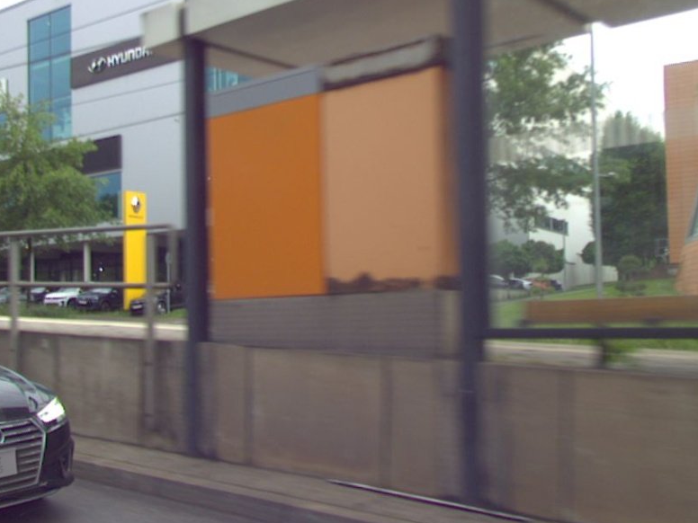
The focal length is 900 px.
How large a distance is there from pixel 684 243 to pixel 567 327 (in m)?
0.73

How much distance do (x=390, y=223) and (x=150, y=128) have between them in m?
49.6

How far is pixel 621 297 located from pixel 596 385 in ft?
1.56

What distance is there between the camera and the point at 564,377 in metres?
5.00

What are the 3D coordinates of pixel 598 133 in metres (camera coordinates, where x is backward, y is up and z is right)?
(-4.91, 0.66, 1.32)

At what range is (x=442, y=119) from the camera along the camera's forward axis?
5527mm

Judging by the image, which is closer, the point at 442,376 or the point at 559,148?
the point at 559,148

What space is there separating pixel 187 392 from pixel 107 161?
167 ft

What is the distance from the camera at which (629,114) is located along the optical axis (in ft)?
15.6

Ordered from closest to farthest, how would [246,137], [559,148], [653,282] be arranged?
[653,282]
[559,148]
[246,137]

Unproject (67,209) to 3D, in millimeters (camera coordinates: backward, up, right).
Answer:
(-42960, 2462, -13771)

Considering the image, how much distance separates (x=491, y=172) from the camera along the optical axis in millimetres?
5213

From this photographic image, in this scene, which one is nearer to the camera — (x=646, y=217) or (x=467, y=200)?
(x=646, y=217)

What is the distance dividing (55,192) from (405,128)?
37683 millimetres

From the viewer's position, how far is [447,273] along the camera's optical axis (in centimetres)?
547

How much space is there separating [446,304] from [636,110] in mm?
1506

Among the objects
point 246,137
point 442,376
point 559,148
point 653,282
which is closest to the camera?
point 653,282

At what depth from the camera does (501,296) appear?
5.26m

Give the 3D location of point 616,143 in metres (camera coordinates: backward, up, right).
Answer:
(-4.86, 0.61, 1.41)

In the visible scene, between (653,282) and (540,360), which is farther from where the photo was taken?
(540,360)

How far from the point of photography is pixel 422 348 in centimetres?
554

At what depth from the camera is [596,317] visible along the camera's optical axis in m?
4.96

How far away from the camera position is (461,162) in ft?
17.8
